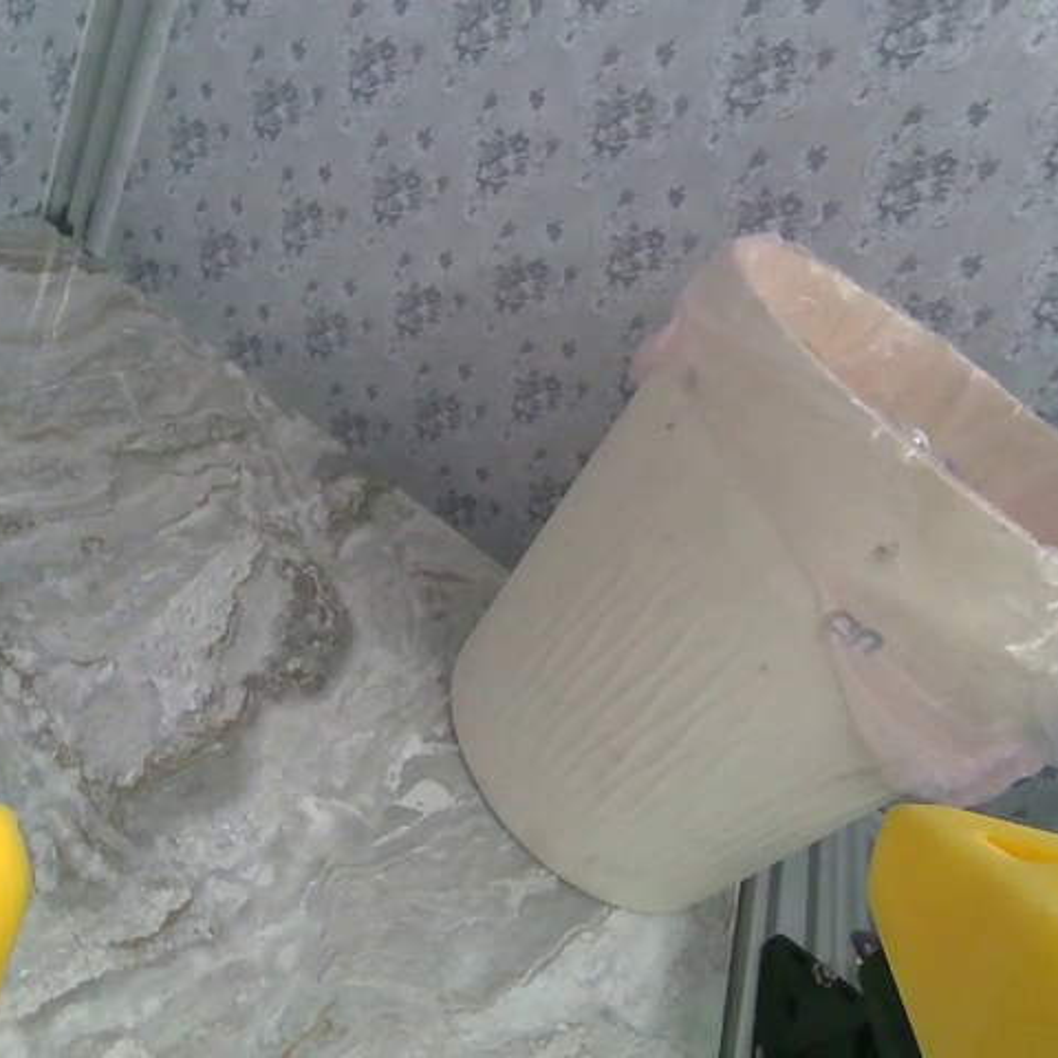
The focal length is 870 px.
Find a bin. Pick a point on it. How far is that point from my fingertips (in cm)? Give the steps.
Where the fingertips would meet: at (446, 855), depth: about 9.3 cm
Bin: at (823, 589), depth: about 33.4 cm
Forward = object depth - fingertip depth = 33.4 - 9.3 = 24.1 cm
Right of the fingertips: about 15.0 cm
Down from the fingertips: about -1.2 cm
Total distance = sqrt(forward^2 + right^2 + down^2) = sqrt(24.1^2 + 15.0^2 + (-1.2)^2) = 28.4 cm
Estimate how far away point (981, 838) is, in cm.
7.9
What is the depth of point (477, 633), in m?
0.537
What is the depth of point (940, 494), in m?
0.296
